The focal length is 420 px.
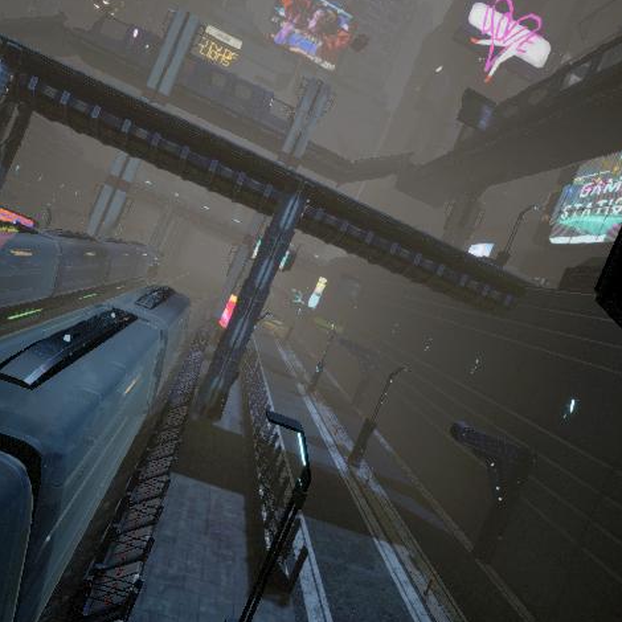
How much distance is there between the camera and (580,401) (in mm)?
17207

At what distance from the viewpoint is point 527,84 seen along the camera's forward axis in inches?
2410

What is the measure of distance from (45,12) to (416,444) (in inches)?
3074

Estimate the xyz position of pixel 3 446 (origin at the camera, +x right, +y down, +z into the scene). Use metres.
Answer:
(-3.41, 1.49, 4.65)

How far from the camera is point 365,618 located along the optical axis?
11.9 m

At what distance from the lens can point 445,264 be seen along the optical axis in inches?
842

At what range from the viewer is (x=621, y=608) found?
13343 millimetres

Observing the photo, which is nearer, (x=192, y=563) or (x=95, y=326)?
(x=95, y=326)

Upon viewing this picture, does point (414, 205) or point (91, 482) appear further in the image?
point (414, 205)

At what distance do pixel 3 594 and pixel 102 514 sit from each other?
839 cm

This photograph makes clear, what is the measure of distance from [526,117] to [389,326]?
18310mm

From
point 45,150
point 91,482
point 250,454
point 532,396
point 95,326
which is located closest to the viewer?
point 95,326

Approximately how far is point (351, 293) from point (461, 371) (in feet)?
73.0

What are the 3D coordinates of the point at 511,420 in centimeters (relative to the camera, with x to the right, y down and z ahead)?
(903, 486, 1987)

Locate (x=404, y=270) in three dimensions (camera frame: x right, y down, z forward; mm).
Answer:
(4702, -2129, 21628)

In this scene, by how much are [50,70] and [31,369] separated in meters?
16.9

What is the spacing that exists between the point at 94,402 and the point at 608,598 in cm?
1590

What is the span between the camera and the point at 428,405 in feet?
86.9

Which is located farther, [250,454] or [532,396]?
[532,396]

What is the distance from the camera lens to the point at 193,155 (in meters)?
18.4

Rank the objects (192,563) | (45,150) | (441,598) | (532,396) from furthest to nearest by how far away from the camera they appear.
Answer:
(45,150) → (532,396) → (441,598) → (192,563)

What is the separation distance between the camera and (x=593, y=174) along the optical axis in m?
35.7

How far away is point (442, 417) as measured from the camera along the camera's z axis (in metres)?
24.7
